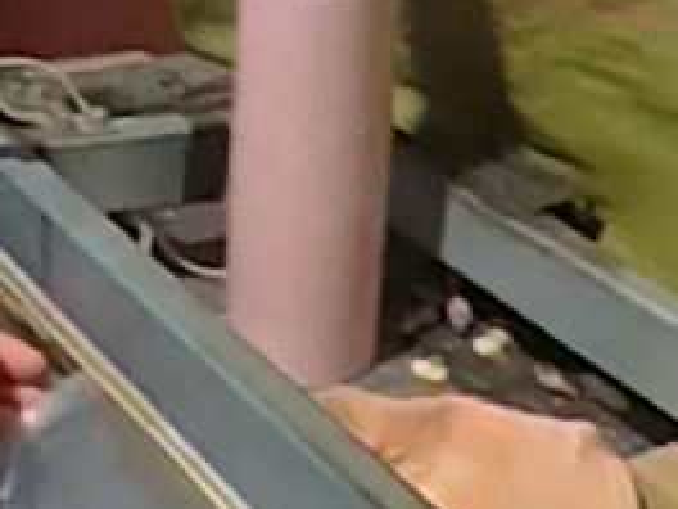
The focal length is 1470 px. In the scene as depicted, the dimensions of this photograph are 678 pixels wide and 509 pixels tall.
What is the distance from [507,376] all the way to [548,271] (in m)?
0.085

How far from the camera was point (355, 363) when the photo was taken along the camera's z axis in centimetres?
69.9

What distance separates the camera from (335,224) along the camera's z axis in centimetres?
66.4

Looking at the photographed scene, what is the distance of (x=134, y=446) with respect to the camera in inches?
22.23

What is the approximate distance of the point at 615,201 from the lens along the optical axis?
64.9 cm

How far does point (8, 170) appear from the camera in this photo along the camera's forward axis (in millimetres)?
632

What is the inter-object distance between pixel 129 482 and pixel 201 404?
0.070 m

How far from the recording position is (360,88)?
2.008 feet

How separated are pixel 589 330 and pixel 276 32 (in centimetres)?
17.5

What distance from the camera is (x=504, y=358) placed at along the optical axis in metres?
0.698

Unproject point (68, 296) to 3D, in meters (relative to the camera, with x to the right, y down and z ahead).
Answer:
(-0.105, 0.016, 0.571)

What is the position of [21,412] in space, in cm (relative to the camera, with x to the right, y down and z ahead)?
(-12.6, 6.3, 58.4)

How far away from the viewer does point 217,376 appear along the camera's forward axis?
19.45 inches

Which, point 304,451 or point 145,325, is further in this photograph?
point 145,325

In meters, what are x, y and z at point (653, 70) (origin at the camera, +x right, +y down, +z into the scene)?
(0.130, -0.076, 0.611)

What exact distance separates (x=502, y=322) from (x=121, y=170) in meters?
0.195

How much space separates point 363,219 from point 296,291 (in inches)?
2.74

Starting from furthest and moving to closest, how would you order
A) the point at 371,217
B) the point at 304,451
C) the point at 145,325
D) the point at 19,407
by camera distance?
the point at 371,217, the point at 19,407, the point at 145,325, the point at 304,451

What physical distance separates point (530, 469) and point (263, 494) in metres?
0.139

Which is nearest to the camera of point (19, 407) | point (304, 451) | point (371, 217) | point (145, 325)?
point (304, 451)

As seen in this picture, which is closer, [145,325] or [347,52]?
[145,325]

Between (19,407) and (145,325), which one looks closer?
(145,325)

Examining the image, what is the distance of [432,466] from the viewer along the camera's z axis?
57.9cm
